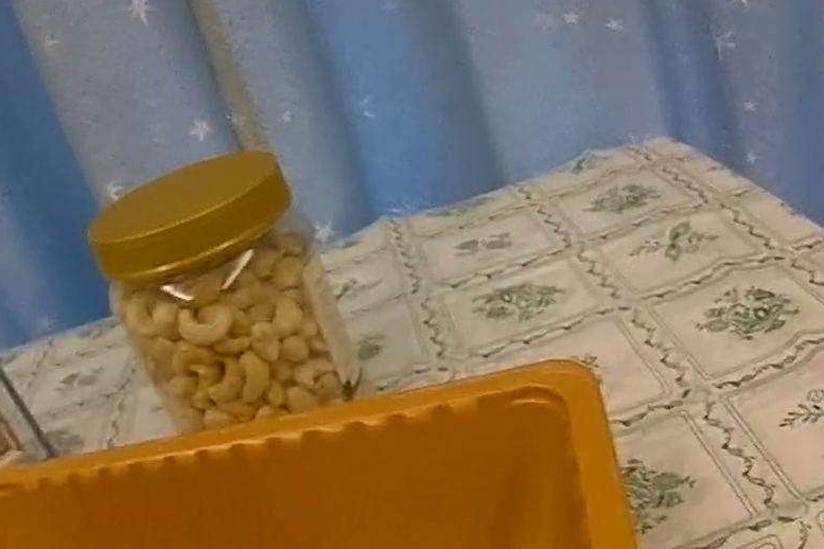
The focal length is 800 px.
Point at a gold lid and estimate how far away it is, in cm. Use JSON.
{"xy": [191, 217], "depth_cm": 32.4}
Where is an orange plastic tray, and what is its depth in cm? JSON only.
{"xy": [373, 519], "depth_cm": 29.1}
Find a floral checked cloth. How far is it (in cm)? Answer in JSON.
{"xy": [816, 453], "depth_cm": 26.8}
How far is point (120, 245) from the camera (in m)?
0.331
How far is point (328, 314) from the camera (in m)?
0.367
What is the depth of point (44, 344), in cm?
65.3
